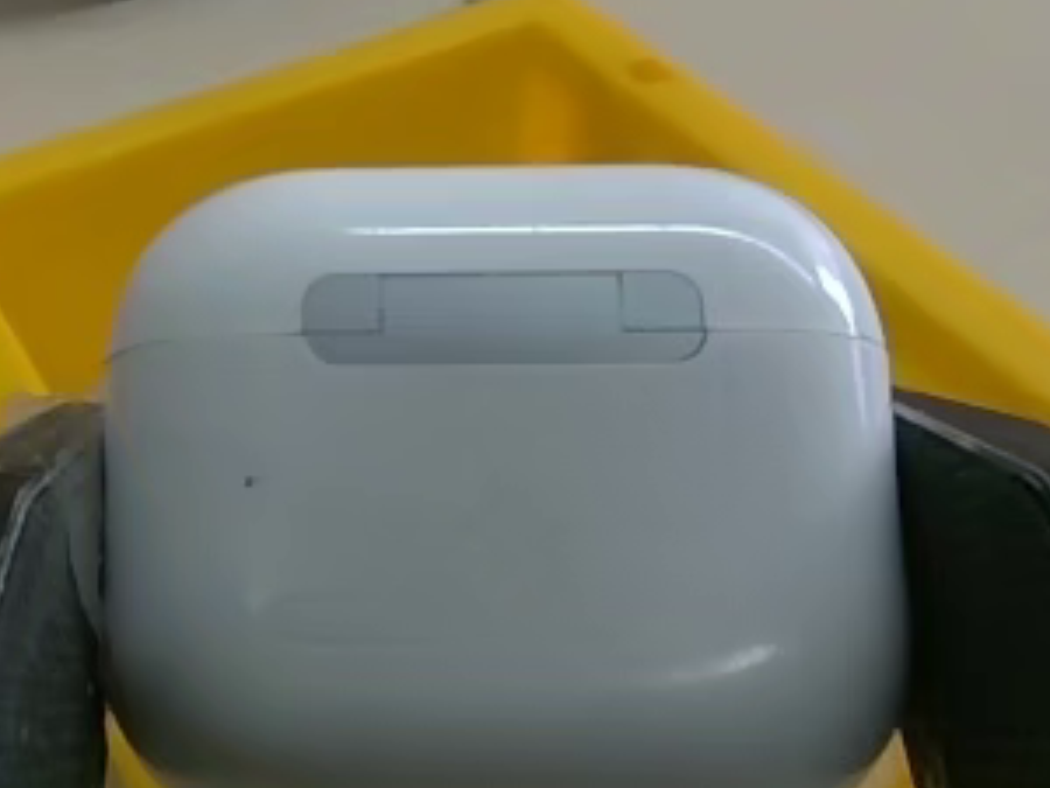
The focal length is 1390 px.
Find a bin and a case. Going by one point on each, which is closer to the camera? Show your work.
Bin: pixel (26, 246), depth ~ 23.1 cm
Case: pixel (495, 495), depth ~ 8.4 cm
Compare the depths: 8.4 < 23.1
Closer to the camera: case
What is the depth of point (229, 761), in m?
0.084
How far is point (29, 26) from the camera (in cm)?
45.7
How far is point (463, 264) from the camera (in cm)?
8.9
